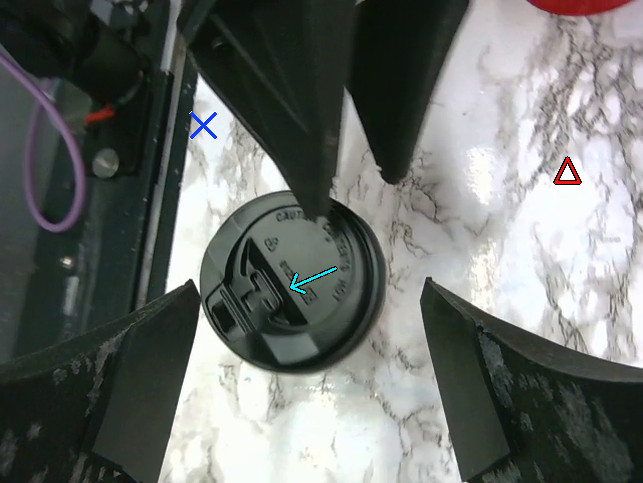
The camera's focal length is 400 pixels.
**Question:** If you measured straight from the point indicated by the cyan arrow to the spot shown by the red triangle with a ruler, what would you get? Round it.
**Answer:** 8 inches

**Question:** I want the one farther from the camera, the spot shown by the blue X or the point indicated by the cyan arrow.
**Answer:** The spot shown by the blue X

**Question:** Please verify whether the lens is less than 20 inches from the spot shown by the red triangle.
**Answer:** Yes

